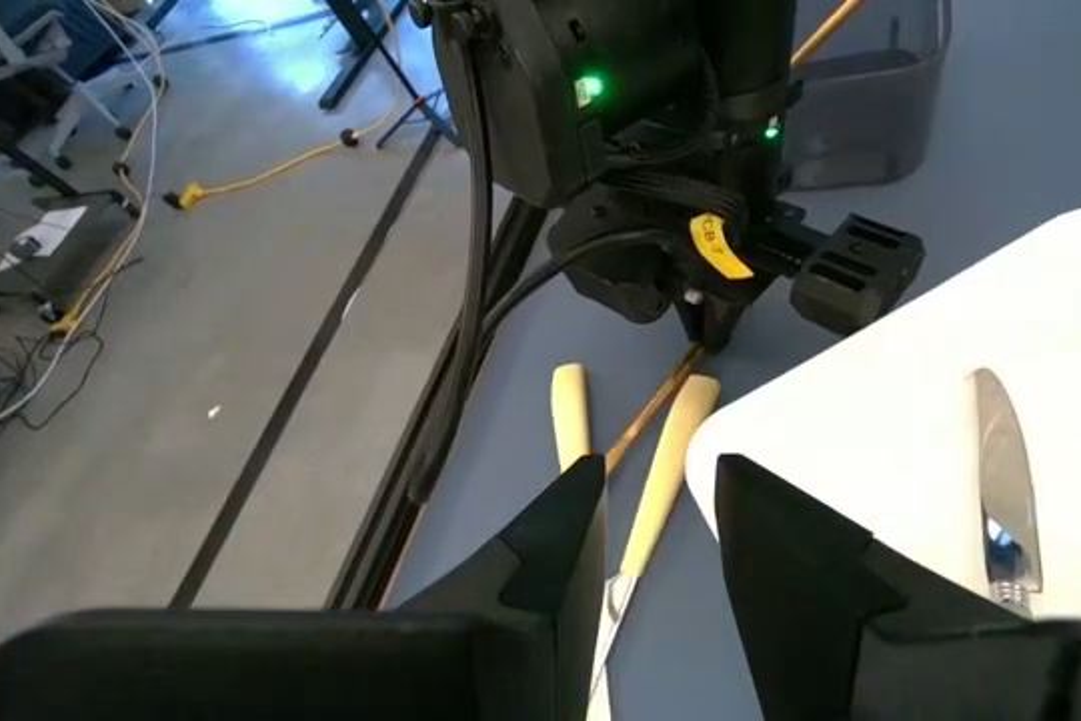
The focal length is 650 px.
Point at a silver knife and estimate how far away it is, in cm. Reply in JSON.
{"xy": [997, 481], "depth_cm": 26.8}
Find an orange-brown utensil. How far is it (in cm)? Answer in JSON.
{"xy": [823, 31], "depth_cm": 38.5}
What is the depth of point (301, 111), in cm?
277.7
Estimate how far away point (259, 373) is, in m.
1.930
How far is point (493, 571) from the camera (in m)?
0.066
